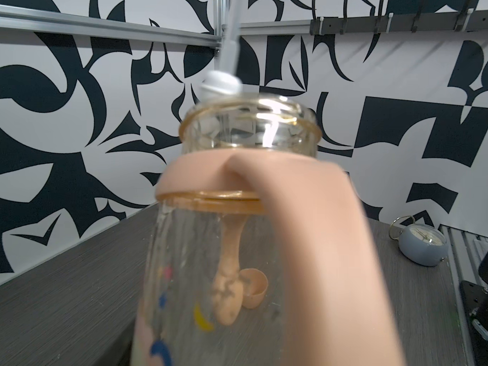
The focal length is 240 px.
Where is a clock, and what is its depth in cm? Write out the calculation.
Location: (423, 243)
Endpoints: (409, 258), (427, 225)
Span in the image = sqrt((427 - 409)^2 + (258 - 225)^2) = 38 px
Actual span ≈ 8.5 cm
Depth = focal length * actual span / span in the image = 240 * 8.5 / 38 = 53.7 cm
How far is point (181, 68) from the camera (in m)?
0.706
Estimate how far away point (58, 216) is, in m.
0.519
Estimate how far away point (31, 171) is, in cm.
46.2
